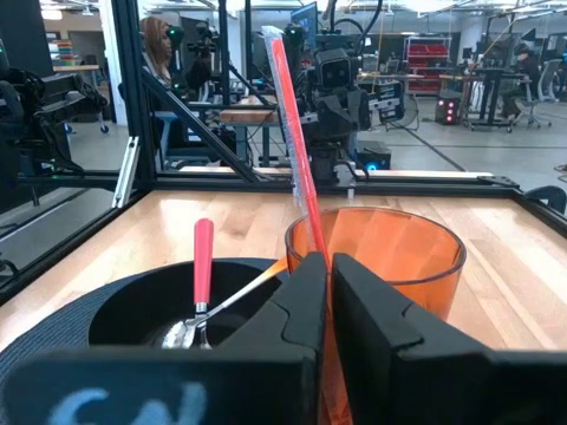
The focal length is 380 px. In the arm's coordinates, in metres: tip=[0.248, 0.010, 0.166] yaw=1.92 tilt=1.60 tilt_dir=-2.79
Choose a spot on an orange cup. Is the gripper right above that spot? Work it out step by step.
Orange cup: pixel (409, 249)
Spot straight below the gripper: below the image
Error right in the image ≈ 0.058 m
Error up in the image ≈ 0.108 m
Image right, in the arm's axes = (cos(yaw), sin(yaw)) = (cos(1.92), sin(1.92)) = (-0.342, 0.940)
Image up, in the arm's axes = (-sin(yaw), cos(yaw)) = (-0.940, -0.342)
Move = error right · image right + error up · image up = 0.058 · (-0.342, 0.940) + 0.108 · (-0.940, -0.342) = (-0.121, 0.018) m
New position = tip + move = (0.248, 0.010) + (-0.121, 0.018) = (0.127, 0.028) m
Distance to move = √((-0.121)² + 0.018²) = 0.122 m
Lined up (within 0.02 m)? 0.122 ≥ 0.02, so no
